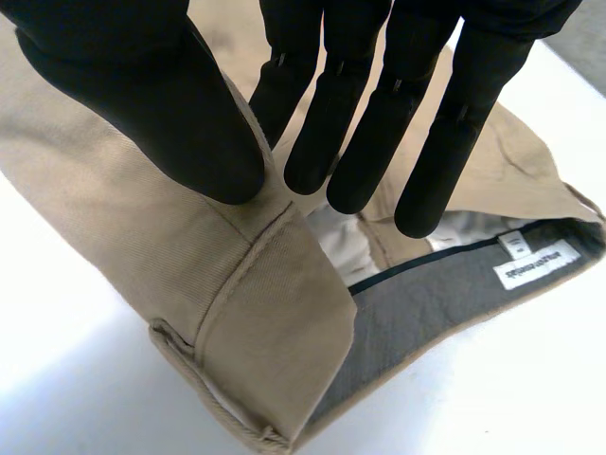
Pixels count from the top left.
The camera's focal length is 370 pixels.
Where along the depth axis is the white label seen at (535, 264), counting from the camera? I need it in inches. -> The depth is 10.3 inches.
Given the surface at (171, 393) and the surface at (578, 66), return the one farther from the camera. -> The surface at (578, 66) lies farther out.
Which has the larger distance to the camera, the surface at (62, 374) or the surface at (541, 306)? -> I'd go with the surface at (541, 306).
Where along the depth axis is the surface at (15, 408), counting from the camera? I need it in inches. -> 5.2 inches.
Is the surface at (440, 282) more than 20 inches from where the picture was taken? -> no
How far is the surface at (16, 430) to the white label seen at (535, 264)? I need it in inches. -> 11.8 inches or so.
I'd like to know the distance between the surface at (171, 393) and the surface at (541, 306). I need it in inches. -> My estimate is 9.4 inches.
